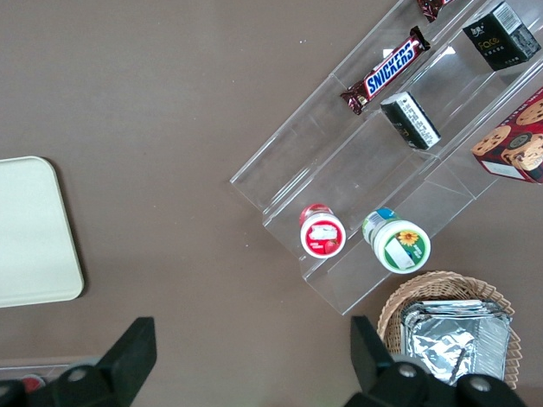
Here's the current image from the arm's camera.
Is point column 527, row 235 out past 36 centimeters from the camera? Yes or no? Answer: Yes
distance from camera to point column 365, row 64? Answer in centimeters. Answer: 52.3 centimeters
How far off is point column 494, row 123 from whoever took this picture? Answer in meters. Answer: 0.396 meters
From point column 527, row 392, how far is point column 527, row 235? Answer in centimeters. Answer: 32.0 centimeters
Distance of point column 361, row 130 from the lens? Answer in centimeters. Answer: 46.9 centimeters
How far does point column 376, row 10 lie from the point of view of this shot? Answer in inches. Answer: 20.0 inches
